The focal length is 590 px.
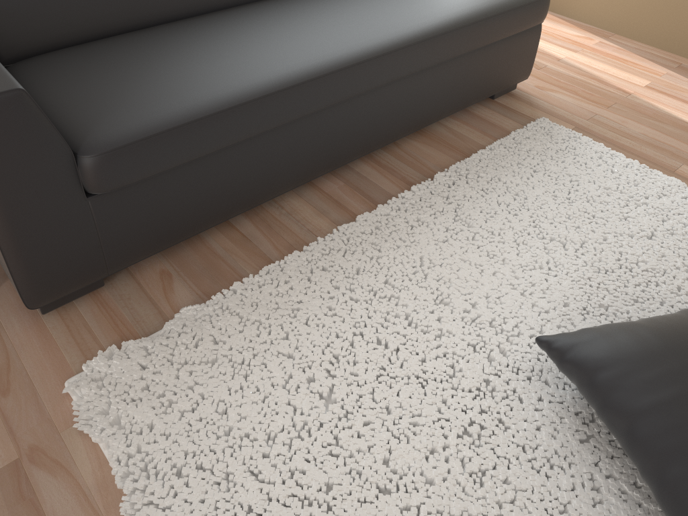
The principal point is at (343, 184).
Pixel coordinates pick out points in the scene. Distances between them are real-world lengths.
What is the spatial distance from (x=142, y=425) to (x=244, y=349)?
29cm

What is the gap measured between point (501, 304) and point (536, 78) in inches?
60.3

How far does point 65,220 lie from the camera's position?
1.44 metres

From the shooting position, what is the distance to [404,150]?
2281 millimetres

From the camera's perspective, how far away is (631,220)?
6.34ft

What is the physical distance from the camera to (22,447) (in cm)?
128

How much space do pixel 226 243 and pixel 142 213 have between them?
0.32m

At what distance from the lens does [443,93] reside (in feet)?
7.47

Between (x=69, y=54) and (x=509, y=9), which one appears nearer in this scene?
(x=69, y=54)

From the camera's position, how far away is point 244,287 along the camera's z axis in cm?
163

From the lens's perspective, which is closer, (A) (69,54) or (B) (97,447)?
(B) (97,447)

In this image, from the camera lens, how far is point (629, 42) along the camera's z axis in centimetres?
324

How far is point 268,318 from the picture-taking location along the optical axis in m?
1.55

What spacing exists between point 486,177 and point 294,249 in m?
0.75

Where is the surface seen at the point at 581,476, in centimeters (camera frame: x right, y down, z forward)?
(50, 62, 125)

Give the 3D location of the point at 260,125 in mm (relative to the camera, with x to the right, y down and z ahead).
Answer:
(-238, -167, 1680)

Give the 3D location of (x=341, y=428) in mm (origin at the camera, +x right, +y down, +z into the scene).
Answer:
(-5, 539, 1306)

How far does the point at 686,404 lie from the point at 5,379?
59.6 inches

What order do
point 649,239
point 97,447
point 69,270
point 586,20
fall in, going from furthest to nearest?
point 586,20, point 649,239, point 69,270, point 97,447

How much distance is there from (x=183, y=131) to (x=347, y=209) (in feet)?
2.18

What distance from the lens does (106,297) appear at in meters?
1.63

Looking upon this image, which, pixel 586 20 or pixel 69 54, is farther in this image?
pixel 586 20

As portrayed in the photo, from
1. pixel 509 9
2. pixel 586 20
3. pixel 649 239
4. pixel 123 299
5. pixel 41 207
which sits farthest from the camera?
pixel 586 20
